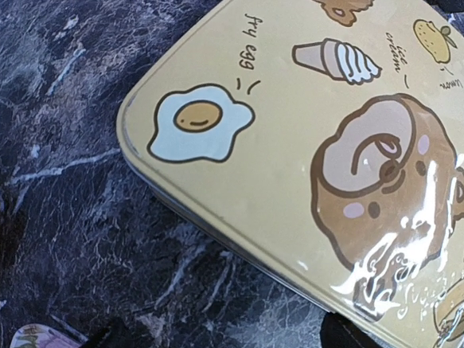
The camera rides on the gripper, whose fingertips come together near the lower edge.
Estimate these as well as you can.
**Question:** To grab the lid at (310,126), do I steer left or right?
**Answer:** right

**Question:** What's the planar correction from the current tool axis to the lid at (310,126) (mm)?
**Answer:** right: 28 millimeters / up: 70 millimeters

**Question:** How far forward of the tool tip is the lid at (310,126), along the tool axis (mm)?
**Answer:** 29 millimeters

